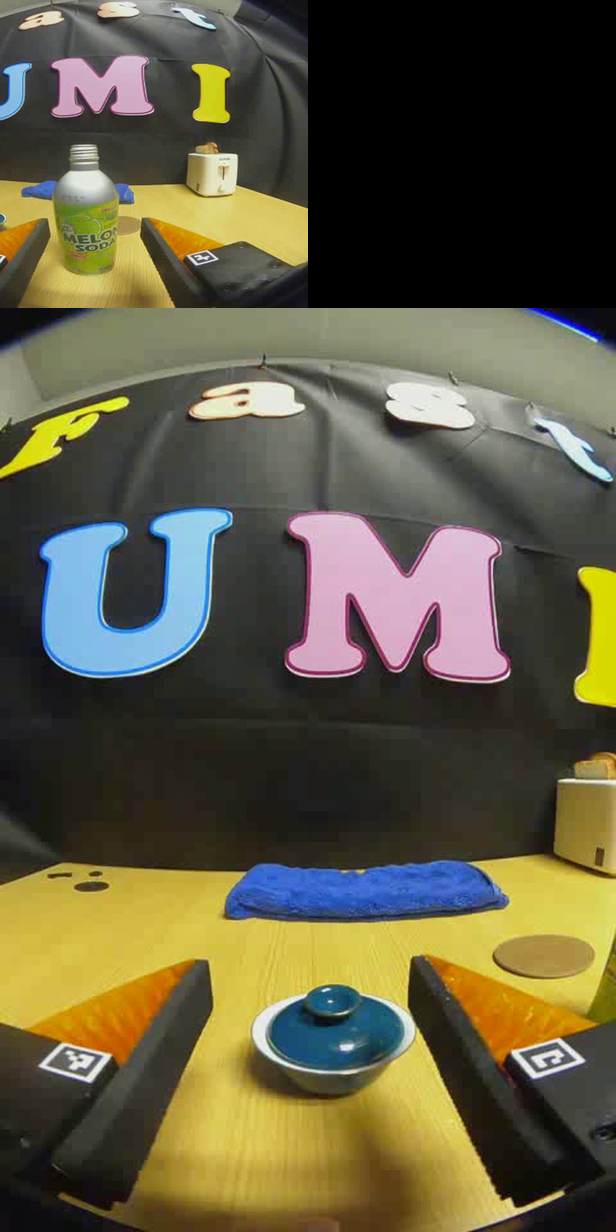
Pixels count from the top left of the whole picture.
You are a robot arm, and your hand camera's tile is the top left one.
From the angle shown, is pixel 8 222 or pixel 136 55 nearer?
pixel 8 222

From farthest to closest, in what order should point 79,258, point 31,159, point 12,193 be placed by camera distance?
point 31,159 > point 12,193 > point 79,258

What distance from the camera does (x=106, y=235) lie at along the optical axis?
0.151 metres

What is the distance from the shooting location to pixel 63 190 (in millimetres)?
137

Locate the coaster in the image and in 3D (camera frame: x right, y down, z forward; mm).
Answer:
(129, 225), at (-40, 161, 318)

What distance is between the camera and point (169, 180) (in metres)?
0.673

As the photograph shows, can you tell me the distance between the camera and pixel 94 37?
49.4 centimetres

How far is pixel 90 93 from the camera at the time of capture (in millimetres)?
534

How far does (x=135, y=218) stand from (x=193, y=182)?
0.306 m

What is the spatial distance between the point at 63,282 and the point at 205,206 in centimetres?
39.2

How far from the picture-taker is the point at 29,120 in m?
0.496

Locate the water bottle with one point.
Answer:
[85,213]

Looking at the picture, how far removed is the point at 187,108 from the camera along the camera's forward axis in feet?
2.069

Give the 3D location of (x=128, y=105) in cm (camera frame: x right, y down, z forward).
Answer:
(-8.1, -19.0, 57.6)

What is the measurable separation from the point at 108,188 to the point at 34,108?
1.816 feet

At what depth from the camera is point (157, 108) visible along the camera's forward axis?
60.5 cm

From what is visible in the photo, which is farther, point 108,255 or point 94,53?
point 94,53

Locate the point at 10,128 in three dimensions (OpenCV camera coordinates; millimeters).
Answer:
(-529, -128, 481)

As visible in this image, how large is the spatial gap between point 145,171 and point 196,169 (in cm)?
19.7
